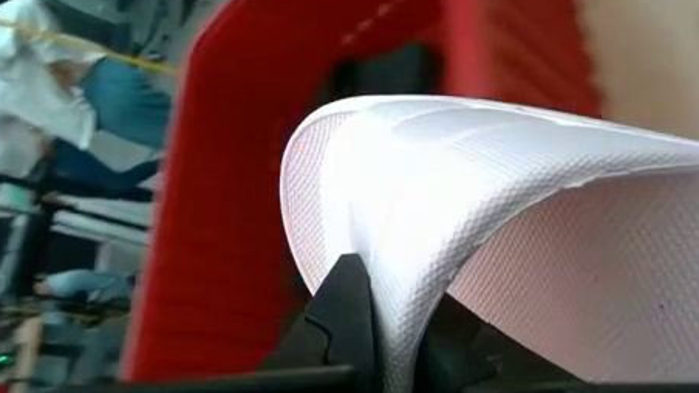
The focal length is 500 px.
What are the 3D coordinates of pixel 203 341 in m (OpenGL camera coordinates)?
(-0.159, -0.157, -0.540)

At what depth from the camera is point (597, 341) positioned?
11.7 centimetres

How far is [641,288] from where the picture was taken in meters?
0.109

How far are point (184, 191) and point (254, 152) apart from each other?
0.398 ft

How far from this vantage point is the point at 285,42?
1.993ft

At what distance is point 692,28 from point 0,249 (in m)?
3.091

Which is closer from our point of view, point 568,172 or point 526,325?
point 568,172

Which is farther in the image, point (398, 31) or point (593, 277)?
point (398, 31)

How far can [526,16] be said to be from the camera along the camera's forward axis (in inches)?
13.22

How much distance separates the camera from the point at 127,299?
3.241 meters

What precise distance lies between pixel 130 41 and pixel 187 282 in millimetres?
5528

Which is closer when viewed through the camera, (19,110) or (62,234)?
(19,110)

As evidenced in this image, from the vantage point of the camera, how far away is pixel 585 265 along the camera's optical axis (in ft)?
0.377

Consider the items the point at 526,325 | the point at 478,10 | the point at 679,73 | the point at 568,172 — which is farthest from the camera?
the point at 679,73

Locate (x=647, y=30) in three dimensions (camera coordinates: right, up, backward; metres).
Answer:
(0.237, 0.132, -0.400)

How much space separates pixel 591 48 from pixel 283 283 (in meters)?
0.427

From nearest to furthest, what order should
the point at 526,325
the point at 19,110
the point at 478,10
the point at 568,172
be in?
the point at 568,172, the point at 526,325, the point at 478,10, the point at 19,110

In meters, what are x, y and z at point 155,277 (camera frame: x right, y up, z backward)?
(-0.206, -0.086, -0.525)

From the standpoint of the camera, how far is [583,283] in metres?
0.116

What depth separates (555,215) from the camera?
11.7 cm

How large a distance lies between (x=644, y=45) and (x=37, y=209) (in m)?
3.024

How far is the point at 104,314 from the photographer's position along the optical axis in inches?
123.07

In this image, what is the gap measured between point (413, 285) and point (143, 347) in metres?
0.494
